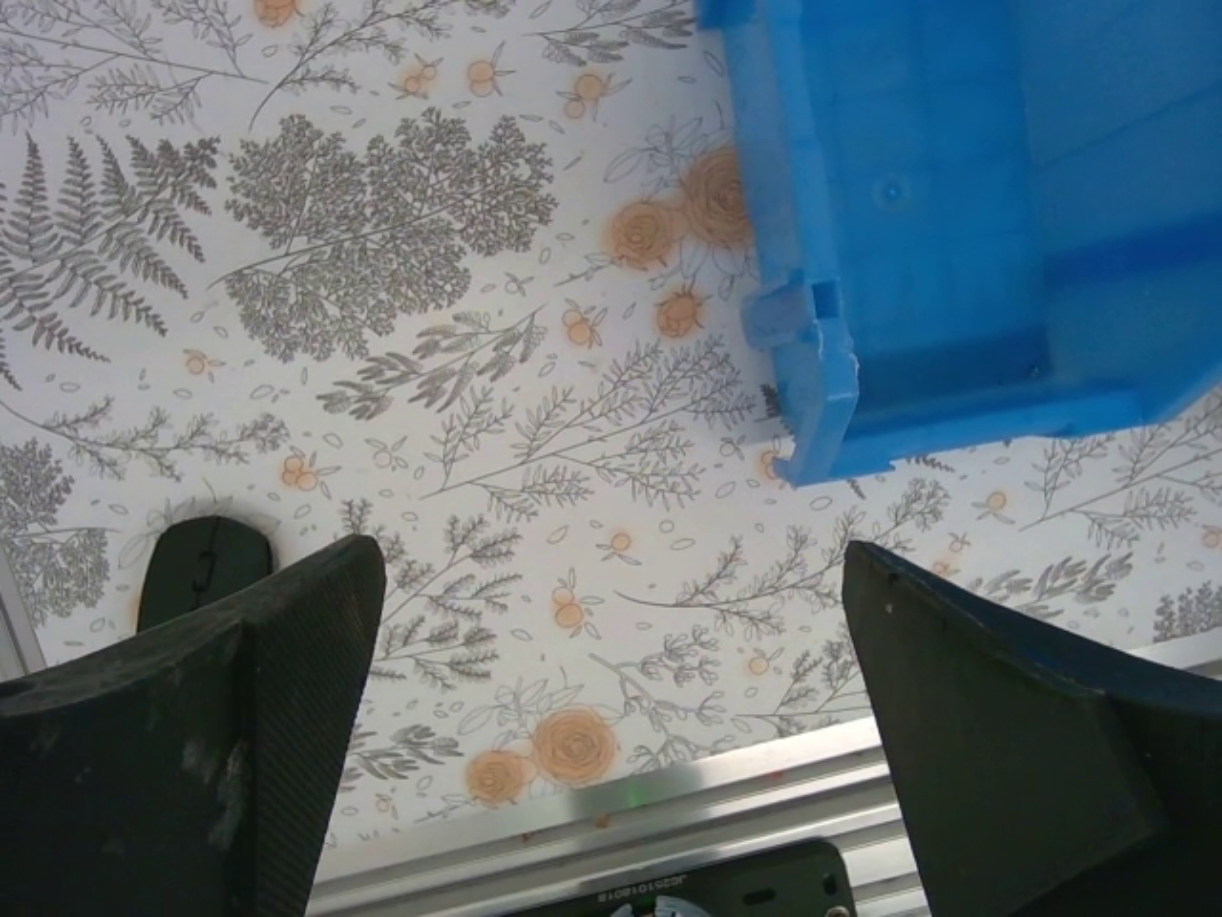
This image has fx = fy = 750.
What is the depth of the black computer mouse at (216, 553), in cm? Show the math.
Real size ≈ 5.4 cm
Edges: (146, 583), (262, 535)
Size in the image = √((262 − 146)² + (583 − 535)²) = 126 px
Depth = focal length × real size ÷ size in the image = 750 × 5.4 ÷ 126 = 32.1 cm
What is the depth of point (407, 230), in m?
0.335
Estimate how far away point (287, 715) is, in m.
0.102
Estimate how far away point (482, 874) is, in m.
0.375
